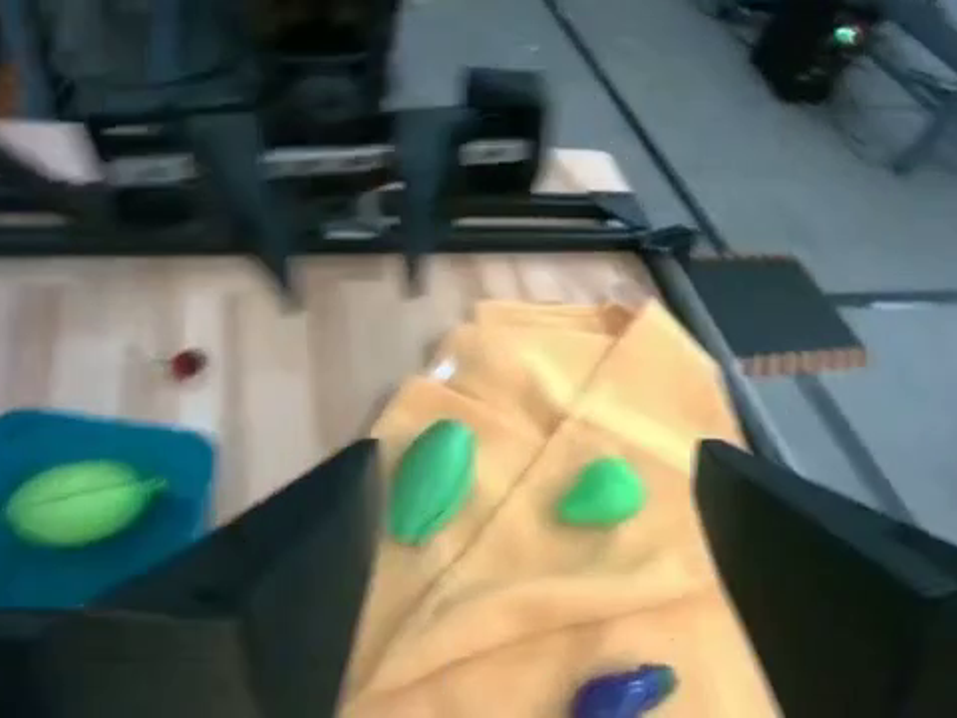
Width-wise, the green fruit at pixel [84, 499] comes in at 0.046 metres.
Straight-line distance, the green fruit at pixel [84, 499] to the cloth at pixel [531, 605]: 0.268 metres.
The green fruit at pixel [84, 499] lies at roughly 0.362 metres from the camera.
